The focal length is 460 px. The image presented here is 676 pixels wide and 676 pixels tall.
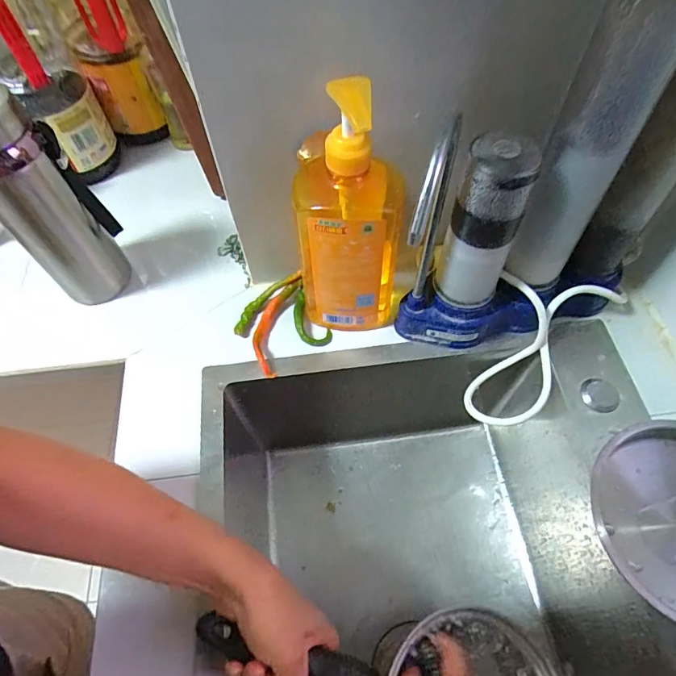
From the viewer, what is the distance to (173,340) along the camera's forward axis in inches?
20.74

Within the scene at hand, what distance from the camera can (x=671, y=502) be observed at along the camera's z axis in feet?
1.31

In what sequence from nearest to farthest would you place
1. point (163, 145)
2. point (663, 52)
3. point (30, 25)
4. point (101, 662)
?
point (663, 52), point (101, 662), point (30, 25), point (163, 145)

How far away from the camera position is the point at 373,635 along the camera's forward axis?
1.835 ft

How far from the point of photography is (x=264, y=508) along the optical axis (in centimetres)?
61.7

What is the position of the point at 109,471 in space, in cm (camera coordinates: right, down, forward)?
(-16.1, 9.4, 32.6)

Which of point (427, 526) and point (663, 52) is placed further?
point (427, 526)

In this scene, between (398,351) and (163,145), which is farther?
(163,145)

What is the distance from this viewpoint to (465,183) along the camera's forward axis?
36.6 cm

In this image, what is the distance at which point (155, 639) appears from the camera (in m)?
0.39

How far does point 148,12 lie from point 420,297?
0.36 m

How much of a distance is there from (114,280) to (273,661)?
17.11 inches

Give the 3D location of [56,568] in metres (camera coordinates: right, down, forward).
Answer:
(-0.340, 0.279, 0.560)

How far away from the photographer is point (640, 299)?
0.53 m

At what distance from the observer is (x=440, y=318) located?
48.0cm

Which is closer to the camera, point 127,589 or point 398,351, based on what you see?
point 127,589

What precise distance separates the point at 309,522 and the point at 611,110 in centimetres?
56.0

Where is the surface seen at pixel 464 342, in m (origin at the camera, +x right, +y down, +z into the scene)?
(0.136, 0.005, 0.499)

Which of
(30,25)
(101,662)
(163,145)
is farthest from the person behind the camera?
(163,145)

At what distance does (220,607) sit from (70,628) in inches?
13.41

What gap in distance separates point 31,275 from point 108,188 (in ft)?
0.50

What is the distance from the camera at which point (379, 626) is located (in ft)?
1.85

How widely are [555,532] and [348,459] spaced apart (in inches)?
10.69
